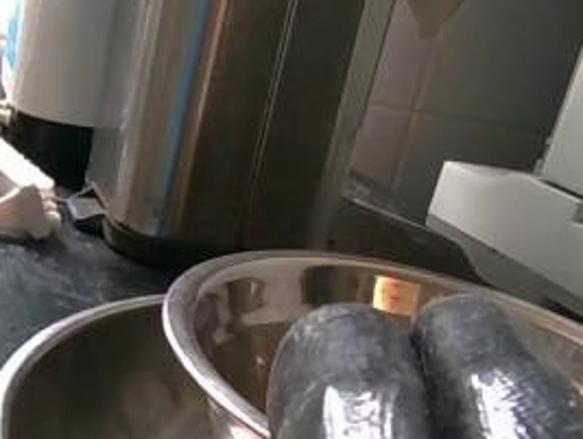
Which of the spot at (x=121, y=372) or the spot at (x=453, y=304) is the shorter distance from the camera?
the spot at (x=453, y=304)
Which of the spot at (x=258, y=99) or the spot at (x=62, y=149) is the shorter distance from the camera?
the spot at (x=258, y=99)
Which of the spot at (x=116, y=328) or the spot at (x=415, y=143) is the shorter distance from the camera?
the spot at (x=116, y=328)
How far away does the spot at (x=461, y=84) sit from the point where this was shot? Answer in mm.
approximately 691 mm
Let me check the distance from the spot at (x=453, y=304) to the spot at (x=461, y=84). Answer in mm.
approximately 623 mm
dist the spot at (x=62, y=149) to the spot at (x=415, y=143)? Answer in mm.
approximately 326 mm
